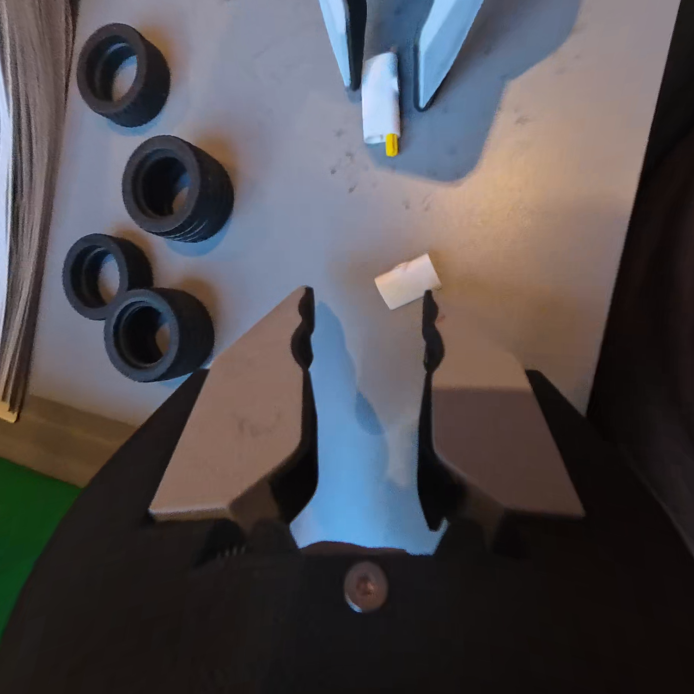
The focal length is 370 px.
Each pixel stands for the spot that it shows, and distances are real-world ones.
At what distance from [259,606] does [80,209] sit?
9.10 inches

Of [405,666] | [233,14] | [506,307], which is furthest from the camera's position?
[233,14]

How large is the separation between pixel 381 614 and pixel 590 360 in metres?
0.127

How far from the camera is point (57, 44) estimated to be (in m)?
0.193

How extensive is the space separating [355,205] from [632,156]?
4.17 inches

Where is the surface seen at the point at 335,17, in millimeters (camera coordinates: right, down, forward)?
(-3, -117, 126)

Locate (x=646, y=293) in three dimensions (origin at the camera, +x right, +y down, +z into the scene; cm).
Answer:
(13.7, -2.4, 15.9)

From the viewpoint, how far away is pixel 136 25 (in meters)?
0.187

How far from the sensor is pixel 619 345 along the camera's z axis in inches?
6.88

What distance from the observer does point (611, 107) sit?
0.411 ft

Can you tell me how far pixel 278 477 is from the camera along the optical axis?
0.070m

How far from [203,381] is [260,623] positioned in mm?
55

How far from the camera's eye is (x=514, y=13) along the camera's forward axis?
0.132 metres

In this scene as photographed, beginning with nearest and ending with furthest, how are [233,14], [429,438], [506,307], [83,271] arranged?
[429,438] < [506,307] < [233,14] < [83,271]

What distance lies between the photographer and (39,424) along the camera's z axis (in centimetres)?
22.8

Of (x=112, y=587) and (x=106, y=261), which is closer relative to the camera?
(x=112, y=587)

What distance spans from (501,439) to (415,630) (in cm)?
3.9

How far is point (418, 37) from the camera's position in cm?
11.9

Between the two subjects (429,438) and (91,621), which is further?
(429,438)

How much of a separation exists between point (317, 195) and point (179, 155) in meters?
0.060

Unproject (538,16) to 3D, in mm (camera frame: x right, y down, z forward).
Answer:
(74, -126, 130)

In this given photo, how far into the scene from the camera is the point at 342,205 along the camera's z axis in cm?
16.1

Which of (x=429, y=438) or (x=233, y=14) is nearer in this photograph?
(x=429, y=438)
